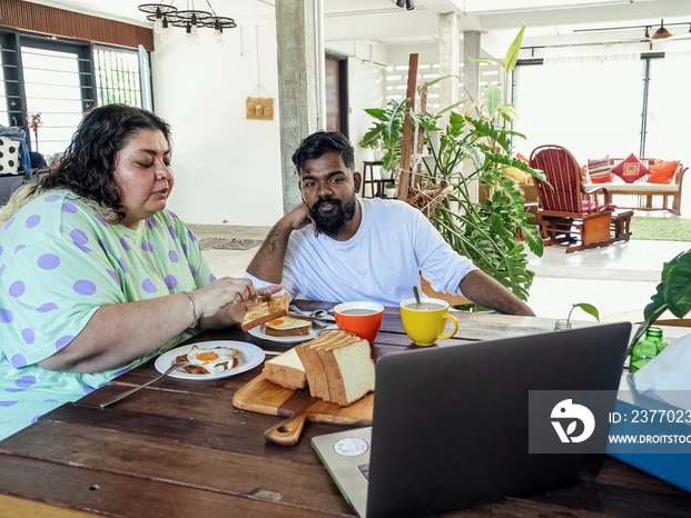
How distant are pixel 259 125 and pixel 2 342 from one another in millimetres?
7127

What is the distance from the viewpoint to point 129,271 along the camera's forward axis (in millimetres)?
1500

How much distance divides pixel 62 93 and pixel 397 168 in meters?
5.70

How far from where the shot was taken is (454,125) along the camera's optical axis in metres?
3.54

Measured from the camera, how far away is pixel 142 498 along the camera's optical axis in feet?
2.58

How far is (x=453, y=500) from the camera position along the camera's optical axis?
29.0 inches

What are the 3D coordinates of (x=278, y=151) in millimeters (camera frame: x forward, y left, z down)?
(8043, 890, -1433)

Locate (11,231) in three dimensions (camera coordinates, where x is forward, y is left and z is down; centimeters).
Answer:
(136, 75, -6)

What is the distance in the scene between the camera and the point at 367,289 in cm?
215

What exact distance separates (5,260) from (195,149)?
7.51 metres

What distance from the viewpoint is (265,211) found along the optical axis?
8.36 meters

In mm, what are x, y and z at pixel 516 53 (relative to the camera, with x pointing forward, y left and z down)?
(4816, -1376, -1648)

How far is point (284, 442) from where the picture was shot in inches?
36.1

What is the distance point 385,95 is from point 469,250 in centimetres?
954

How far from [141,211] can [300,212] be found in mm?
719

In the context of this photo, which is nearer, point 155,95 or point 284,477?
point 284,477

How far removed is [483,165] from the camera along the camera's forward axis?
365 cm

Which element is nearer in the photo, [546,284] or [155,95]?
[546,284]

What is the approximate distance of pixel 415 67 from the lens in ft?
11.4

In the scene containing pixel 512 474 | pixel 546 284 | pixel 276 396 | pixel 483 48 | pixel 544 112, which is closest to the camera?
pixel 512 474

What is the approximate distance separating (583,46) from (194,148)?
26.4 feet

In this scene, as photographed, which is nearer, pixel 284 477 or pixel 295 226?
pixel 284 477

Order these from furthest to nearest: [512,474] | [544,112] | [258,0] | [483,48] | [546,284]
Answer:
1. [544,112]
2. [483,48]
3. [258,0]
4. [546,284]
5. [512,474]
